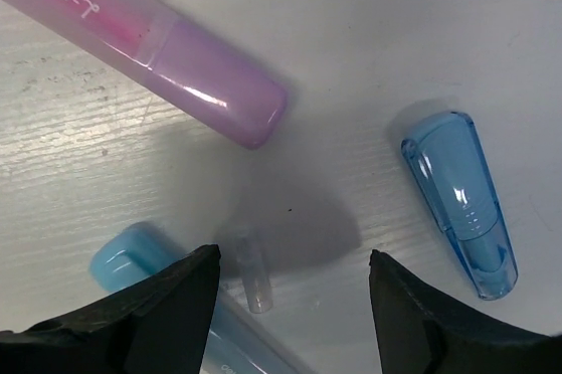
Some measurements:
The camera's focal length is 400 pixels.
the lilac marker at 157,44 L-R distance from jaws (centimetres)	left 3.8
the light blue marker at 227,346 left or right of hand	left
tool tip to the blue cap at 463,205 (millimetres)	68
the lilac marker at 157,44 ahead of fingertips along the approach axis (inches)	1.1
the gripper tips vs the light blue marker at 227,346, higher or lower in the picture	higher
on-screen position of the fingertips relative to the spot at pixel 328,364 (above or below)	above
